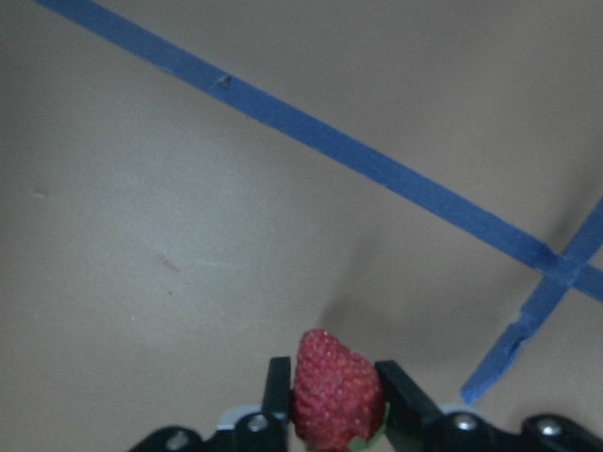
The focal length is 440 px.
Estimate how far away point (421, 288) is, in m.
0.162
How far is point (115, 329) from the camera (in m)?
0.185
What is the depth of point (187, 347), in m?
0.182
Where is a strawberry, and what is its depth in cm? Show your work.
Location: (337, 393)
Endpoints: (293, 389), (382, 394)
Size in pixels = √((382 - 293)² + (394 - 389)²) = 89 px
Real size ≈ 2.7 cm
Distance = focal length · real size / size in pixels = 440 · 2.7 / 89 = 13.3 cm
